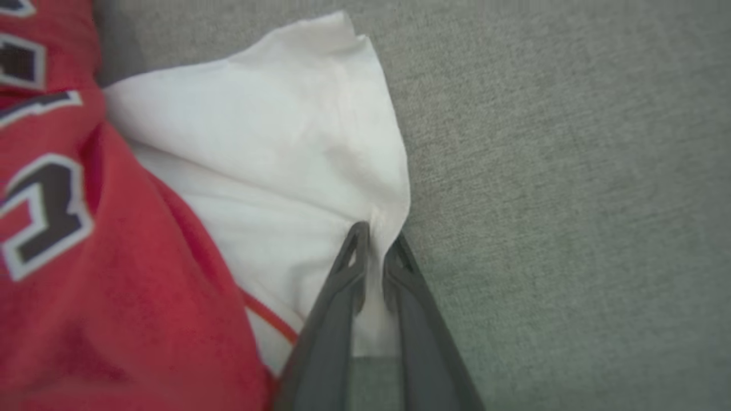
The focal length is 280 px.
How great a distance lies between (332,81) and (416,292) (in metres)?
0.076

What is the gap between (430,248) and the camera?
9.2cm

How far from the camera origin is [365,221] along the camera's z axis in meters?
0.095

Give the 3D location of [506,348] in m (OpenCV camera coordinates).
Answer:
(0.045, 0.046, 0.089)

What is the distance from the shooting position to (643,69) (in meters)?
0.088

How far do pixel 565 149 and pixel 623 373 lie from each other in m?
0.073

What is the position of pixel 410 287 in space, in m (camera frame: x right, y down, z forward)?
(0.012, 0.022, 0.073)

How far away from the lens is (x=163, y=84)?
10.3 centimetres

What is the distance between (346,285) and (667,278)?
101 mm

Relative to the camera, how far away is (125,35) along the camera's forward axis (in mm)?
115

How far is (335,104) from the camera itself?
98mm

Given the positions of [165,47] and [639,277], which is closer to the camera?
[639,277]

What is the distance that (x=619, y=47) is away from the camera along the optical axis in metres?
0.089

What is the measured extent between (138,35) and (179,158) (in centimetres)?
6.0

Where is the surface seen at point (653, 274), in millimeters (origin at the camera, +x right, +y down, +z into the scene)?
(91, 22, 85)

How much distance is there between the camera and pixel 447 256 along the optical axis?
9.2 centimetres

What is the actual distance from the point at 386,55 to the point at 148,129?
0.302 feet

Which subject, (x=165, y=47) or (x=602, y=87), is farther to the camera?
(x=165, y=47)

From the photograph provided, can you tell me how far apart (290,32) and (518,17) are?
0.261 feet

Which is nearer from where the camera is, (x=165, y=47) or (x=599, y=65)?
(x=599, y=65)

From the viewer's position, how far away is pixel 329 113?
0.321ft
